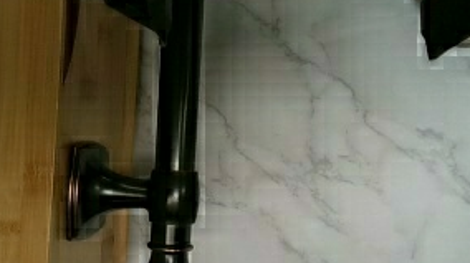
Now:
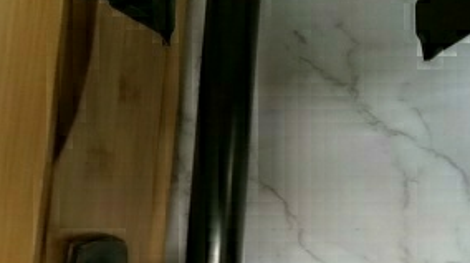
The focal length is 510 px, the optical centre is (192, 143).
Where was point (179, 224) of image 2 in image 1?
[142, 136]
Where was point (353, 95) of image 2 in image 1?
[275, 33]
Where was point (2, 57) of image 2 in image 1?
[18, 12]
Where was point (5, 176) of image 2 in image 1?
[29, 99]
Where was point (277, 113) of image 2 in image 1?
[217, 47]
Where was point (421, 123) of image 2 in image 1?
[324, 54]
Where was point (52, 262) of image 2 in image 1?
[63, 159]
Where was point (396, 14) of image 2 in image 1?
out of view
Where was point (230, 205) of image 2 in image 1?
[186, 118]
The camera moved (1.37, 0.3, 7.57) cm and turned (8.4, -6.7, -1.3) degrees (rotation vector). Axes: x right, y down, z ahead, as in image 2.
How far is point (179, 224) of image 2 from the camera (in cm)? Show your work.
Same point in image 1: (142, 136)
Lens distortion: small
Corrected for the turn = (142, 136) rotated by (-8.4, 6.7, 1.3) degrees = (201, 211)
Disparity in x = 201 − 179 = 22 px
Pixels from centre = 201 − 192 = 9 px
Depth = (focal length × move right − pixels from centre × move ahead) / disparity = (510 × 1.37 − 9 × 7.57) / 22 = (698.7 − 68.13) / 22 = 630.57 / 22 = 28.7 cm
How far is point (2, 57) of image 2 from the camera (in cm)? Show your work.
Same point in image 1: (18, 12)
Lens distortion: small
Corrected for the turn = (18, 12) rotated by (-8.4, 6.7, 1.3) degrees = (88, 89)
Disparity in x = 88 − 2 = 86 px
Pixels from centre = 88 − 192 = -104 px
Depth = (focal length × move right − pixels from centre × move ahead) / disparity = (510 × 1.37 − (-104) × 7.57) / 86 = (698.7 − (-787.28)) / 86 = 1485.98 / 86 = 17.3 cm
